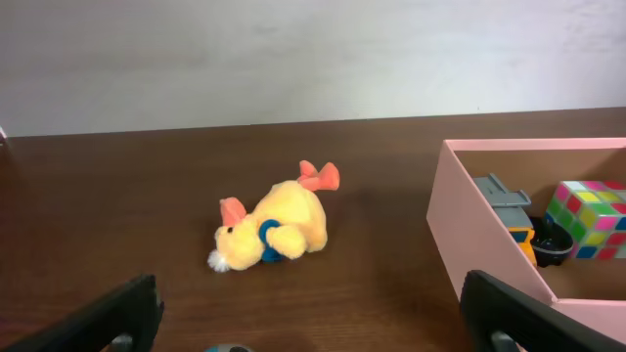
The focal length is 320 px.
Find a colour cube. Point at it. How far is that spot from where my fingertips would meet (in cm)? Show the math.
Where the fingertips would meet: at (311, 289), depth ≈ 9.5 cm
Colour cube: at (588, 203), depth ≈ 29.4 cm
Forward = object depth - fingertip depth = 29.4 - 9.5 = 19.9 cm
Right of the fingertips ≈ 25.7 cm
Down from the fingertips ≈ -0.8 cm
Straight-line distance = sqrt(forward^2 + right^2 + down^2) = sqrt(19.9^2 + 25.7^2 + (-0.8)^2) = 32.5 cm
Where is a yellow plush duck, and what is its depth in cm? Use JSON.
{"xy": [266, 235], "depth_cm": 29.6}
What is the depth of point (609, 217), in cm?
28.1
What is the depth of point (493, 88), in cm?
60.2
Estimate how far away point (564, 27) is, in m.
0.553
